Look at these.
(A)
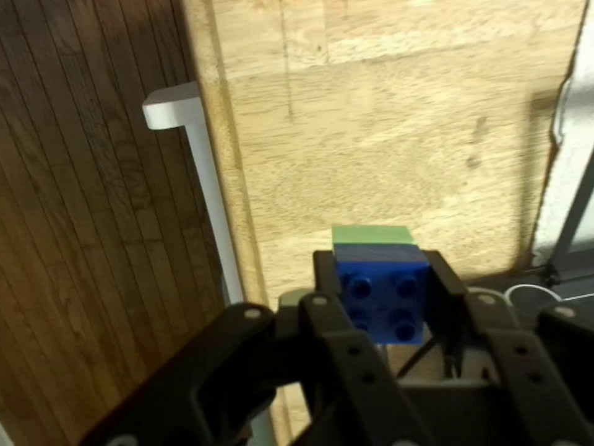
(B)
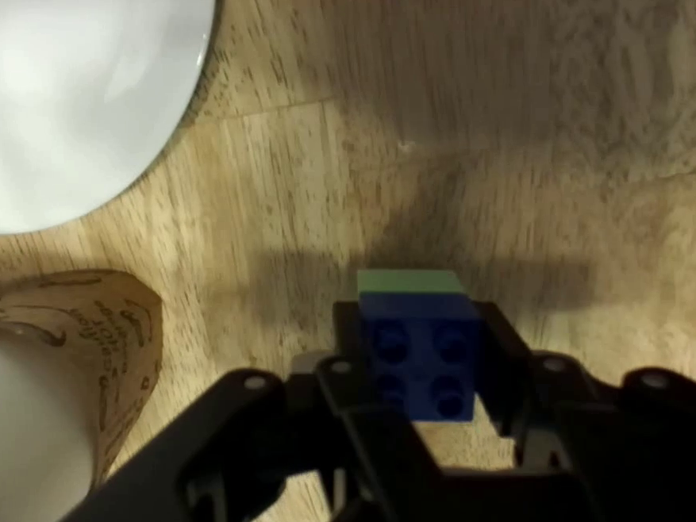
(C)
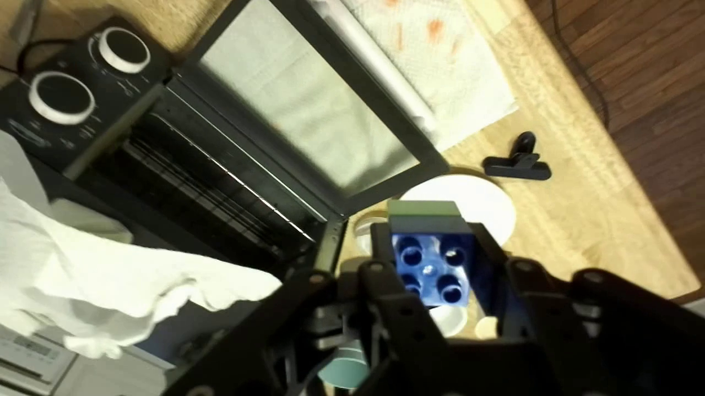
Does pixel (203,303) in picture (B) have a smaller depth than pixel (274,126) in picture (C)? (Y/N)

Y

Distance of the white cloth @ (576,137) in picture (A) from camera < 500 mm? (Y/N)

Y

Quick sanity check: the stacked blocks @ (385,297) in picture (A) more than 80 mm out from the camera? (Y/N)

Y

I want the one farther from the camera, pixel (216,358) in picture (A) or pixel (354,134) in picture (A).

pixel (354,134) in picture (A)

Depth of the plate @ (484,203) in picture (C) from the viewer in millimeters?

551

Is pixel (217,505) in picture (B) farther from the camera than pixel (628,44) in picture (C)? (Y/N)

N

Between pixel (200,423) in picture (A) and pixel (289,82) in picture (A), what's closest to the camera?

pixel (200,423) in picture (A)

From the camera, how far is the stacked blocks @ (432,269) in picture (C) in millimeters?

158

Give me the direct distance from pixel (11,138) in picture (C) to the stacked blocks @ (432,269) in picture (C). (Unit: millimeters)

325

